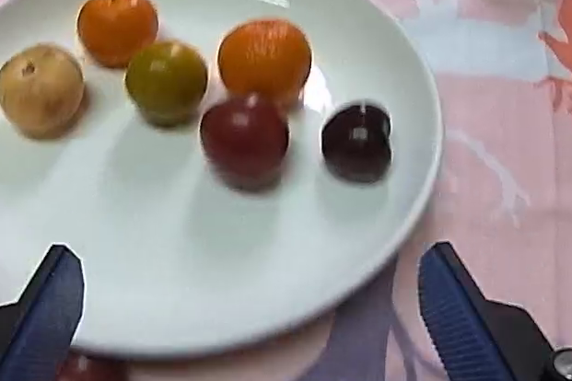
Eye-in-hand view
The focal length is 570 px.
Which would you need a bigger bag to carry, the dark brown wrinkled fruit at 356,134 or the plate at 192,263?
the plate
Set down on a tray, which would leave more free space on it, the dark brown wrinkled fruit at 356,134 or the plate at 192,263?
the dark brown wrinkled fruit
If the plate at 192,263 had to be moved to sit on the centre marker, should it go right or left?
right
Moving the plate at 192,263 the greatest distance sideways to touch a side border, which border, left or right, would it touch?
right
